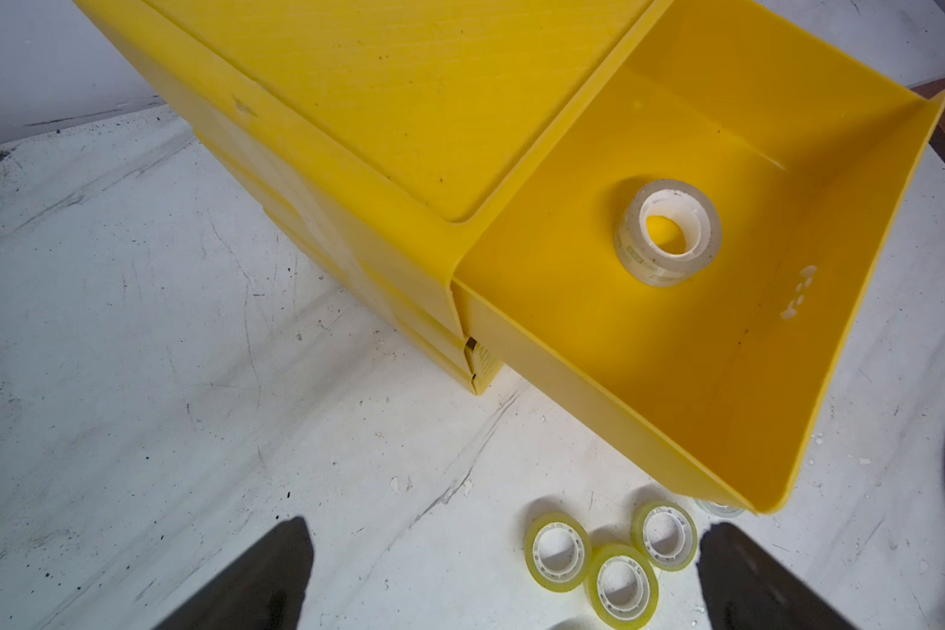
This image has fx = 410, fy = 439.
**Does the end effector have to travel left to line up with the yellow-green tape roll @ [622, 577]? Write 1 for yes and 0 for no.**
0

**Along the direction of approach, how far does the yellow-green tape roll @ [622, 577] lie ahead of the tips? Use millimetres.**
119

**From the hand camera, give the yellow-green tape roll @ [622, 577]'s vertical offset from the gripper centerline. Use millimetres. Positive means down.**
+202

